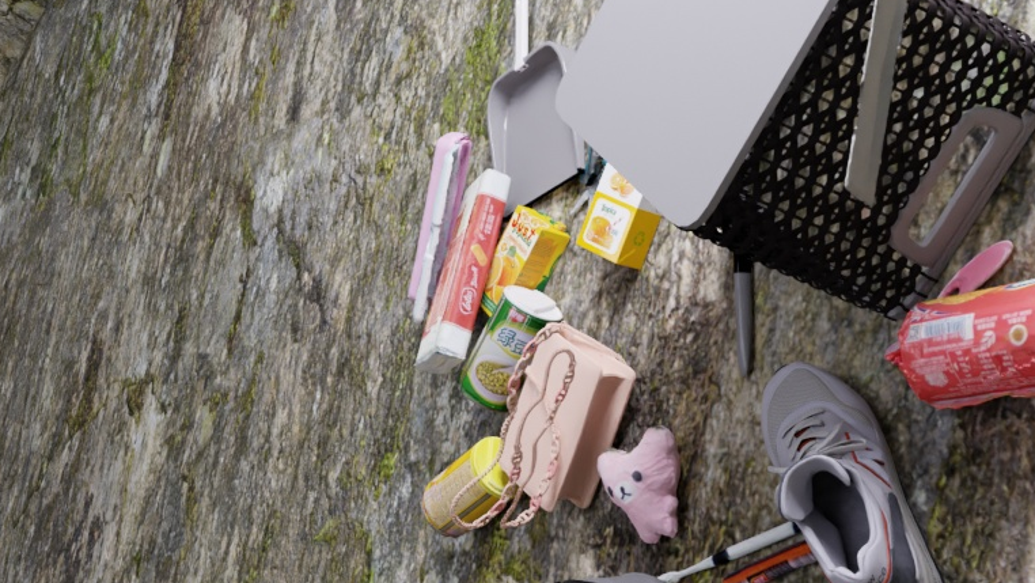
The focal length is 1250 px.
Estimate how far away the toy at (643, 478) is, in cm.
111.8
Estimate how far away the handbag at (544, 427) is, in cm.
116.8
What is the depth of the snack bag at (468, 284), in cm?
135.5
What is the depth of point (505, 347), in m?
1.270
